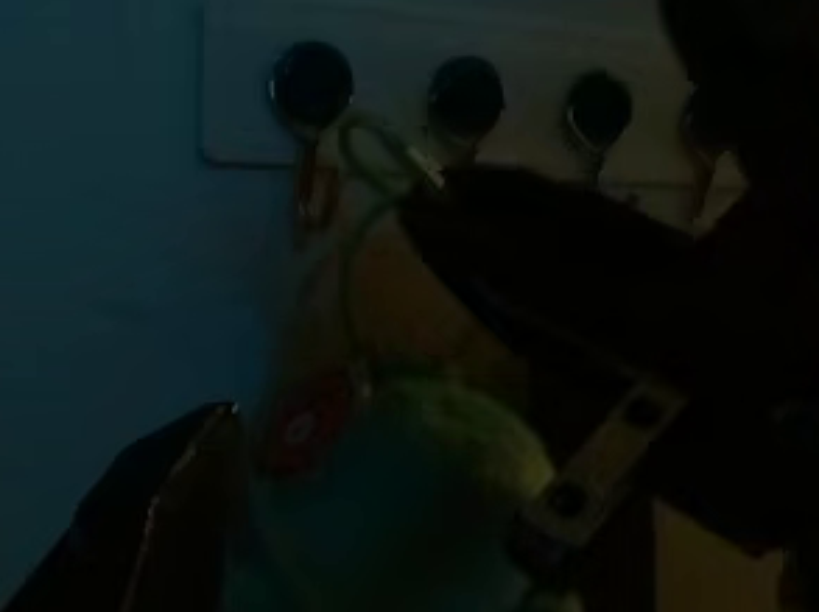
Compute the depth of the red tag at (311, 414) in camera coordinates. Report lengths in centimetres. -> Roughly 23.8 cm.
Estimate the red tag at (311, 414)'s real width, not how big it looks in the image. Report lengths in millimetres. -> That'd be about 27 mm.
